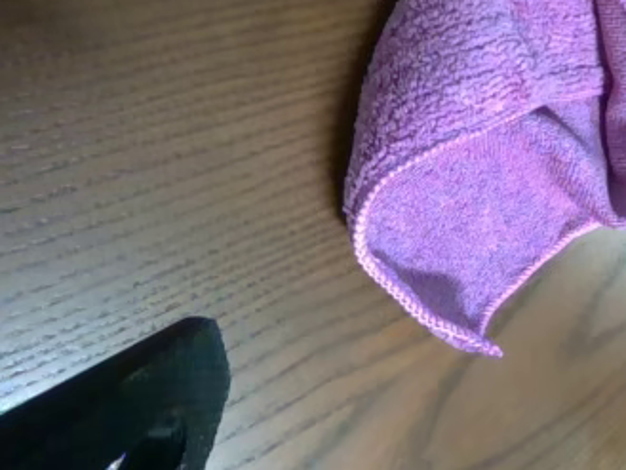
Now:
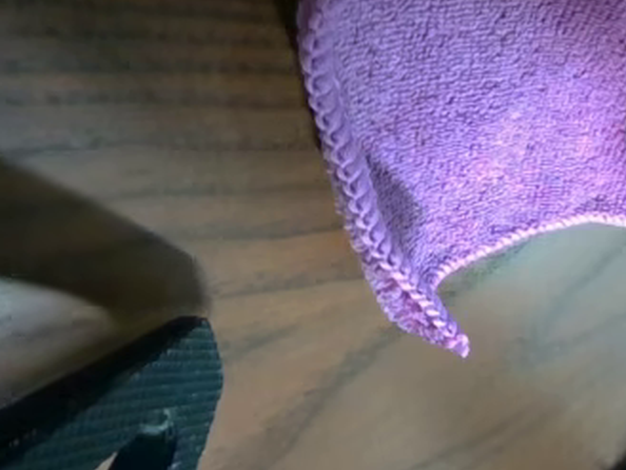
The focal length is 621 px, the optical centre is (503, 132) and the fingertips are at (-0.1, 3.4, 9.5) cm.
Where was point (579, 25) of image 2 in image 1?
[497, 148]
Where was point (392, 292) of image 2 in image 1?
[447, 339]
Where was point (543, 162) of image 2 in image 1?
[521, 223]
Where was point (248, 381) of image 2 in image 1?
[384, 413]
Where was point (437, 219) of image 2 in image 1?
[470, 284]
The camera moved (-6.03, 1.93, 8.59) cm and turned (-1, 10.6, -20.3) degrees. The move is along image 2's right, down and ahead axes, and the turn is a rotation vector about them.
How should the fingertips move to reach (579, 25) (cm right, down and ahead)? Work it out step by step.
Same point in image 1: (497, 148)
Lens distortion: small
With the camera's turn undone = (497, 148) rotated by (1, -10.6, 20.3) degrees = (380, 114)
Shift in x = 380 - 579 = -199 px
Pixels from centre = 380 - 503 = -123 px
Depth = (focal length * move right - pixels from centre * move ahead) / shift = (621 * (-6.03) - (-123) * 8.59) / (-199) = (-3744.63 - (-1056.57)) / (-199) = -2688.06 / (-199) = 13.5 cm
Right of the camera = (x - centre x) * depth / focal length = (579 - 503) * 13.5 / 621 = 1.7 cm
Down from the camera = (y - centre y) * depth / focal length = (25 - 132) * 13.5 / 621 = -2.3 cm
From the fingertips = (right, down, depth) - fingertips = (1.7, -2.3, 13.5) - (-0.1, 3.4, 9.5) = (1.8, -5.7, 4.0) cm
Between the fingers? no
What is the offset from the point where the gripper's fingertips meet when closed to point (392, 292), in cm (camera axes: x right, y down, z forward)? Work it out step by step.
Same point in image 1: (447, 339)
Lens distortion: small
With the camera's turn undone = (447, 339) rotated by (1, -10.6, 20.3) degrees = (260, 282)
Shift in x = 260 - 392 = -132 px
Pixels from centre = 260 - 503 = -243 px
Depth = (focal length * move right - pixels from centre * move ahead) / shift = (621 * (-6.03) - (-243) * 8.59) / (-132) = (-3744.63 - (-2087.37)) / (-132) = -1657.26 / (-132) = 12.6 cm
Right of the camera = (x - centre x) * depth / focal length = (392 - 503) * 12.6 / 621 = -2.3 cm
Down from the camera = (y - centre y) * depth / focal length = (292 - 132) * 12.6 / 621 = 3.2 cm
From the fingertips = (right, down, depth) - fingertips = (-2.3, 3.2, 12.6) - (-0.1, 3.4, 9.5) = (-2.2, -0.2, 3.1) cm
Between the fingers? no
